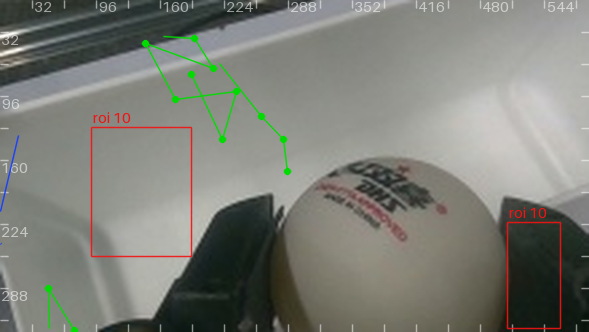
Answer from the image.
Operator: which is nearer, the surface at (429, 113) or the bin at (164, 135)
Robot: bin at (164, 135)
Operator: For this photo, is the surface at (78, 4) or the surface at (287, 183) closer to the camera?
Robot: surface at (287, 183)
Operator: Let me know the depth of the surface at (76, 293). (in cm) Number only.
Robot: 23.8
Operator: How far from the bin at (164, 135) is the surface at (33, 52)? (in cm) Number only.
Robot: 102.6
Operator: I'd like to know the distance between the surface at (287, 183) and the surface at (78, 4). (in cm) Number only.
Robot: 105.2
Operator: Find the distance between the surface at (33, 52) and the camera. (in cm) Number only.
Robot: 113.8
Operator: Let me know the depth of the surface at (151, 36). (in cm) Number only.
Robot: 116.5
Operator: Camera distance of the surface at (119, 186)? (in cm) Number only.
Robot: 24.8
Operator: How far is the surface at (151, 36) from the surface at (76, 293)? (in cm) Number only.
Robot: 99.2
